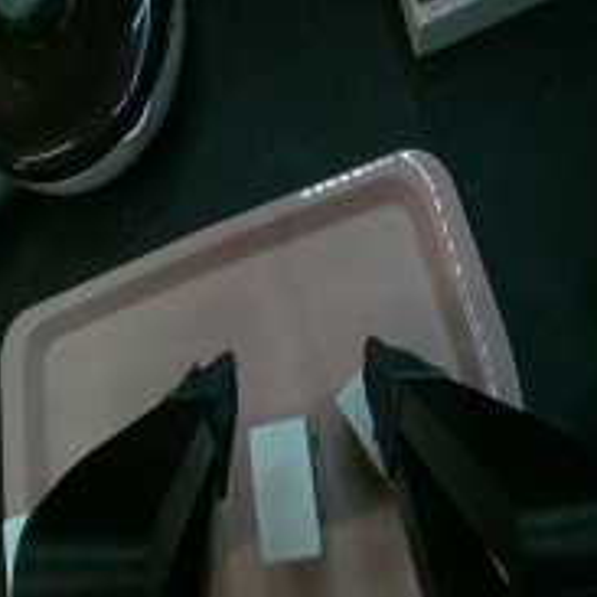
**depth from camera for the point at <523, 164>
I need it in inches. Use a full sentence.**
The distance between the lens and the point at <523, 164> is 8 in.

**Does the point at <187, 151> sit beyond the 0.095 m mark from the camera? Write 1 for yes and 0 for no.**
1

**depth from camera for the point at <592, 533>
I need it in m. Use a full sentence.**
The camera sees the point at <592, 533> at a depth of 0.07 m.

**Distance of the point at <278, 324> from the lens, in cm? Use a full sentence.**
Seen from the camera, the point at <278, 324> lies at a depth of 21 cm.

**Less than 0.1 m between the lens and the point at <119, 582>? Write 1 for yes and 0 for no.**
1

